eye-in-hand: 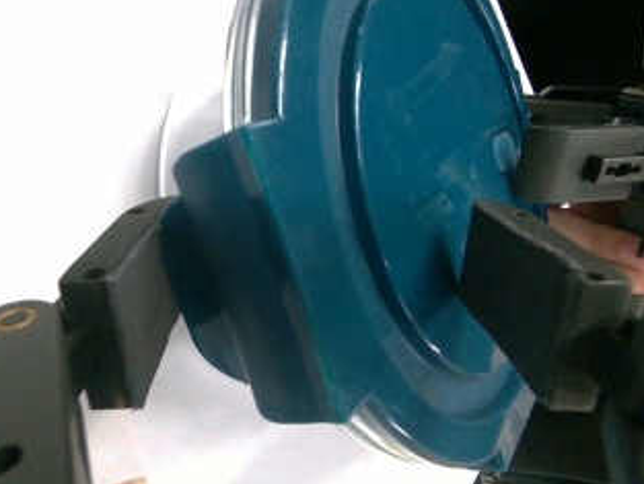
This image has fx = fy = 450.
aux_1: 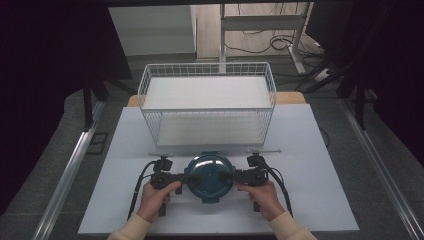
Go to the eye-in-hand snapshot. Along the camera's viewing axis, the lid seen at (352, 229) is 8.6 cm out.
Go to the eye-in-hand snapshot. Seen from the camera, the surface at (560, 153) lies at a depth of 14.3 cm.
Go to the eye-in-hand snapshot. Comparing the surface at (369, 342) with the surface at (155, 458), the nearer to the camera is the surface at (369, 342).
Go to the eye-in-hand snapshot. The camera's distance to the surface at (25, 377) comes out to 5.7 cm.
